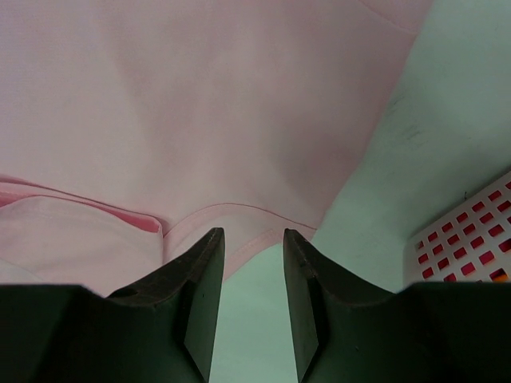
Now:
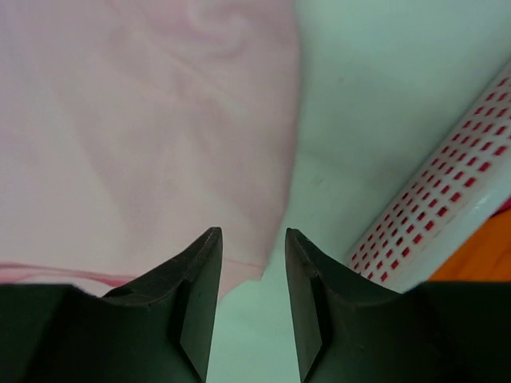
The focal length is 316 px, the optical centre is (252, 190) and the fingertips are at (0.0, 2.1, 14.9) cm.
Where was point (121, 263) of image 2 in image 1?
[142, 197]
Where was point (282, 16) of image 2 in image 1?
out of view
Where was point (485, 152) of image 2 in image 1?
out of view
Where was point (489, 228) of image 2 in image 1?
out of view
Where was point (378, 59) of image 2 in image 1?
out of view
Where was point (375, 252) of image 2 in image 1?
[457, 248]
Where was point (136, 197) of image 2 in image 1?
[170, 116]
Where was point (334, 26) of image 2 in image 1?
out of view
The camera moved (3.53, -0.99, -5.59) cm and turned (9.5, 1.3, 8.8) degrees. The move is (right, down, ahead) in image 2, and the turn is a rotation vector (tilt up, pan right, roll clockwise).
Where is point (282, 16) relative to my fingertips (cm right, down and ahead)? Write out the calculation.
Match in image 1: out of view, so can't triangulate
Estimated depth: about 19.6 cm
Right of the camera = (x - centre x) * depth / focal length = (282 - 252) * 19.6 / 316 = 1.9 cm
Down from the camera = (y - centre y) * depth / focal length = (16 - 190) * 19.6 / 316 = -10.8 cm
Offset = (right, down, depth) - fingertips = (1.9, -10.8, 19.6) - (0.0, 2.1, 14.9) = (1.9, -12.9, 4.7) cm
Between the fingers? no
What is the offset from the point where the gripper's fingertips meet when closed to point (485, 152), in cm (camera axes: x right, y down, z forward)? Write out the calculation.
Match in image 1: out of view, so can't triangulate
Estimated depth: about 16.4 cm
Right of the camera: about 12.3 cm
Down from the camera: about -2.0 cm
Offset = (right, down, depth) - fingertips = (12.3, -2.0, 16.4) - (0.0, 2.1, 14.9) = (12.3, -4.1, 1.5) cm
Between the fingers? no
